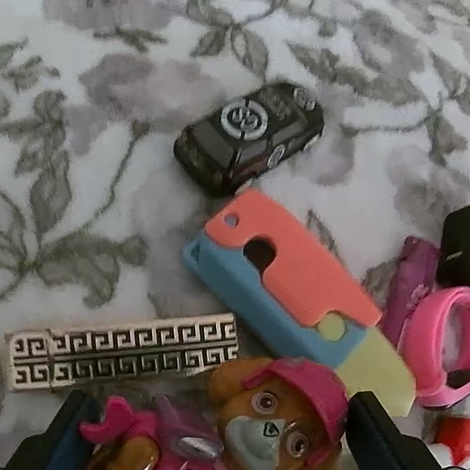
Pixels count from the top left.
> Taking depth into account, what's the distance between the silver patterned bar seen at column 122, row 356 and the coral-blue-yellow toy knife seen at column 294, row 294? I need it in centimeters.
Roughly 6.2 centimeters.
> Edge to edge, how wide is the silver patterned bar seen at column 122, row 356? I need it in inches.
Roughly 0.7 inches.
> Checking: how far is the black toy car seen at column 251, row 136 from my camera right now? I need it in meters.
Roughly 0.144 meters.
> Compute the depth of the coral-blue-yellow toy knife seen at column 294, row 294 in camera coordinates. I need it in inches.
Roughly 5.5 inches.
